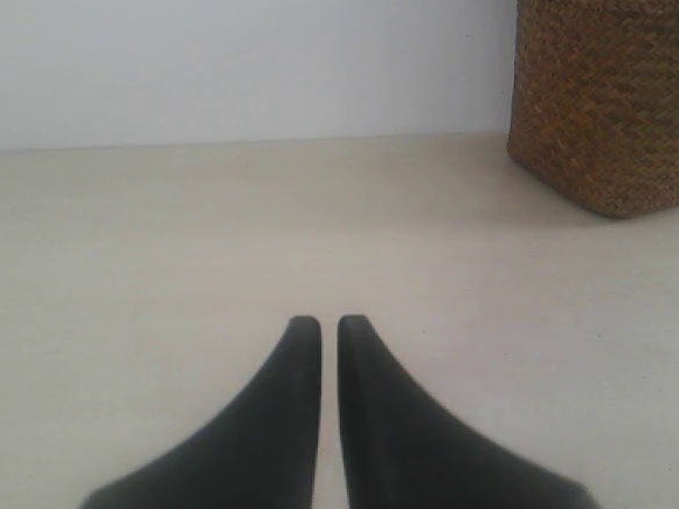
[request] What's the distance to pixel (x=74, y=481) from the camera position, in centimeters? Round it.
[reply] About 32cm from the camera.
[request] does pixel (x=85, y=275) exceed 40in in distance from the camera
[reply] No
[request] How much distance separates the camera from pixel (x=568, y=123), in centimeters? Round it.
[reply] It's roughly 48cm from the lens.
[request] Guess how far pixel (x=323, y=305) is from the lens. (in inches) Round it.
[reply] 17in from the camera.
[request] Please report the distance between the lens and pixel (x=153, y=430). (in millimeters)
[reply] It's about 341mm away.
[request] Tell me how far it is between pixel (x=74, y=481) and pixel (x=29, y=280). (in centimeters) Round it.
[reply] About 21cm.
